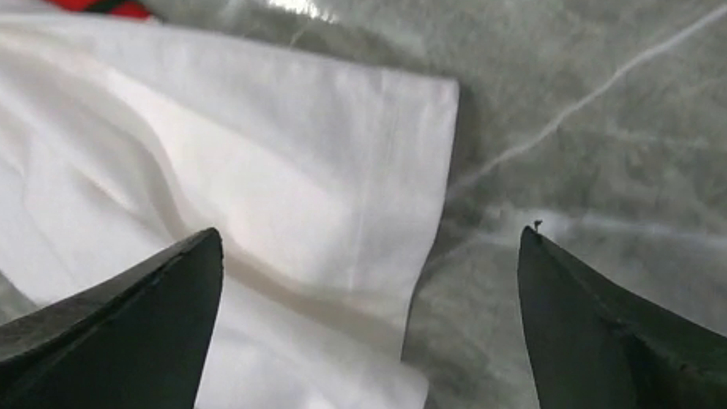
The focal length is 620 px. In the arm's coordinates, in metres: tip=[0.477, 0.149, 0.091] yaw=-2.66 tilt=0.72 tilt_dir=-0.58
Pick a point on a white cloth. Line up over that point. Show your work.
White cloth: pixel (70, 141)
Where the gripper would land: (450, 179)
Offset right in the image: about -0.139 m
Offset up in the image: about 0.007 m
Image right, in the arm's axes = (cos(yaw), sin(yaw)) = (cos(-2.66), sin(-2.66)) = (-0.886, -0.463)
Image up, in the arm's axes = (-sin(yaw), cos(yaw)) = (0.463, -0.886)
Move = offset right * image right + offset up * image up = -0.139 * (-0.886, -0.463) + 0.007 * (0.463, -0.886) = (0.126, 0.058) m
Goal = tip + move = (0.477, 0.149) + (0.126, 0.058) = (0.603, 0.207) m
Distance to move = sqrt(0.126^2 + 0.058^2) = 0.139 m
Lined up before the move (within 0.02 m)? 0.139 >= 0.02, so no
